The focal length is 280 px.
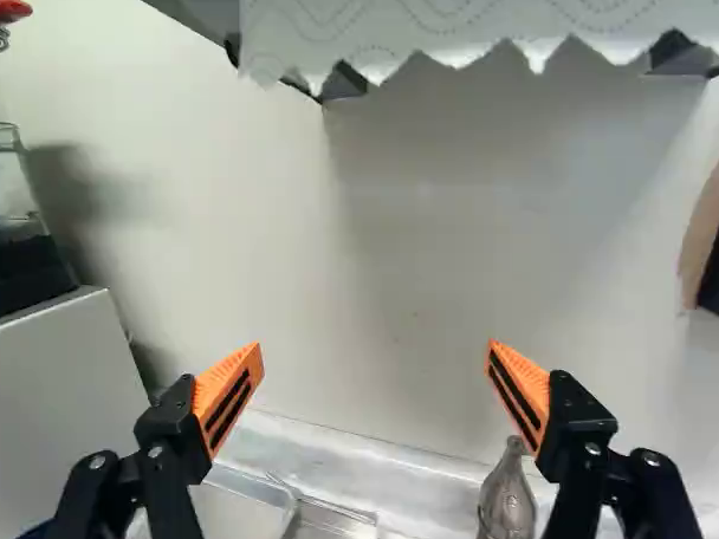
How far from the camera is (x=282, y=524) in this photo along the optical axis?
35.9 centimetres

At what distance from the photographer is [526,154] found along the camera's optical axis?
0.240 metres

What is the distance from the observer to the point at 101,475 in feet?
0.315

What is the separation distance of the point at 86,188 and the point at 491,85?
1.775ft

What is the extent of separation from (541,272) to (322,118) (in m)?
0.261

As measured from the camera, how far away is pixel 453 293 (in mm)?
297

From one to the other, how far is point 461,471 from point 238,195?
443 millimetres

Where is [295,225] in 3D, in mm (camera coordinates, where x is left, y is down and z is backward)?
(74, -51, -334)

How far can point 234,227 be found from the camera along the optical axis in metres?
0.362

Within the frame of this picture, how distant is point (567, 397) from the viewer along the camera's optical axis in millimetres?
108

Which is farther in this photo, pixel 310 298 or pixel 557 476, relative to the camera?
pixel 310 298

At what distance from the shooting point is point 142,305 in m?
0.466

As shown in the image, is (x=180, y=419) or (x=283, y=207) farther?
(x=283, y=207)

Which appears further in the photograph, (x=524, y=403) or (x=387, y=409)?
(x=387, y=409)

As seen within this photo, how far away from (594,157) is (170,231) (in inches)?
19.00

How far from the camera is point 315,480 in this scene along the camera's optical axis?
1.355 feet

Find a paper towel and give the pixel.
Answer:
(491, 25)

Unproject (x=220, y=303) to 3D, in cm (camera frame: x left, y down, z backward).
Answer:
(19.7, 4.9, -40.9)
